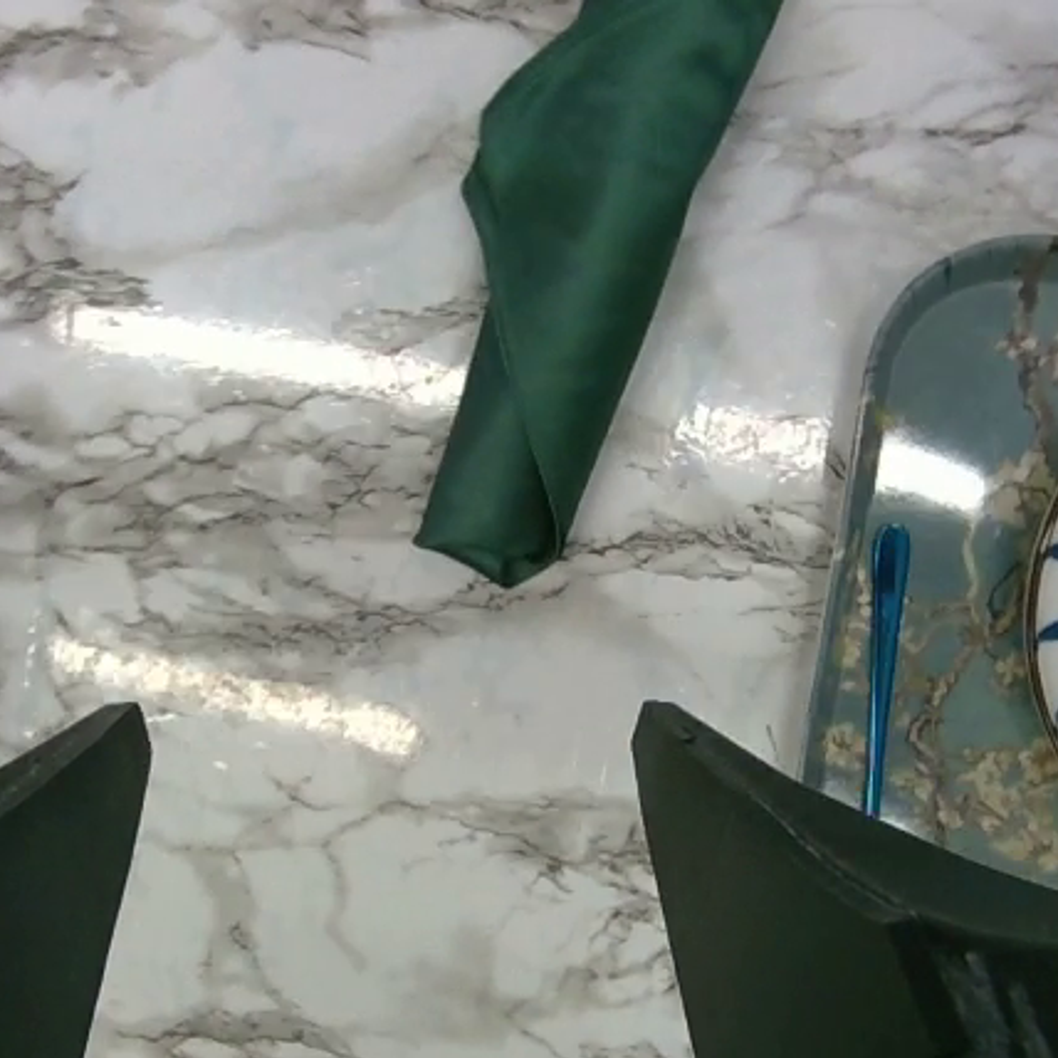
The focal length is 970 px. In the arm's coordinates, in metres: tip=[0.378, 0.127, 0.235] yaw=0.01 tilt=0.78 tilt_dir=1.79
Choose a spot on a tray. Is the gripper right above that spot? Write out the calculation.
Tray: at (1017, 344)
Where the gripper would land: (528, 584)
Offset right in the picture: about 0.162 m
Offset up in the picture: about 0.081 m
Picture right, in the arm's axes = (cos(yaw), sin(yaw)) = (cos(0.01), sin(0.01)) = (1.000, 0.010)
Picture up, in the arm's axes = (-sin(yaw), cos(yaw)) = (-0.010, 1.000)
Move = offset right * picture right + offset up * picture up = 0.162 * (1.000, 0.010) + 0.081 * (-0.010, 1.000) = (0.161, 0.083) m
New position = tip + move = (0.378, 0.127) + (0.161, 0.083) = (0.539, 0.210) m
Distance to move = sqrt(0.161^2 + 0.083^2) = 0.181 m
Lined up (within 0.02 m)? 0.181 >= 0.02, so no
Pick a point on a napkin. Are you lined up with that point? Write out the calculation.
Napkin: at (599, 137)
Where the gripper would land: (528, 584)
Offset right in the picture: about 0.026 m
Offset up in the picture: about 0.148 m
Picture right, in the arm's axes = (cos(yaw), sin(yaw)) = (cos(0.01), sin(0.01)) = (1.000, 0.010)
Picture up, in the arm's axes = (-sin(yaw), cos(yaw)) = (-0.010, 1.000)
Move = offset right * picture right + offset up * picture up = 0.026 * (1.000, 0.010) + 0.148 * (-0.010, 1.000) = (0.025, 0.148) m
New position = tip + move = (0.378, 0.127) + (0.025, 0.148) = (0.403, 0.275) m
Distance to move = sqrt(0.025^2 + 0.148^2) = 0.150 m
Lined up (within 0.02 m)? 0.150 >= 0.02, so no
